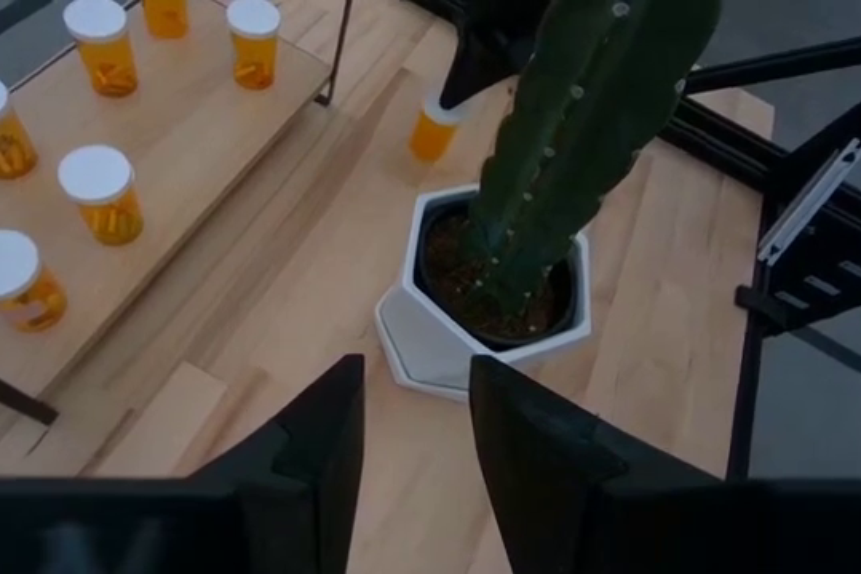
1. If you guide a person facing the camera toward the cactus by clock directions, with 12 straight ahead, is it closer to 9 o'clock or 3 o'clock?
9 o'clock
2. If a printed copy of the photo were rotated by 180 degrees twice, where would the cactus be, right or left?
right
